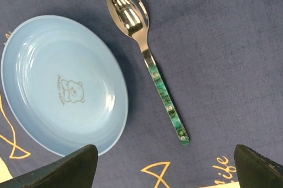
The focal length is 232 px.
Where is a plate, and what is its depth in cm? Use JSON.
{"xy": [65, 85], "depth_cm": 33.2}
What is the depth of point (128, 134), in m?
0.338
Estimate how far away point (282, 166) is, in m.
0.104
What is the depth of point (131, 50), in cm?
28.9
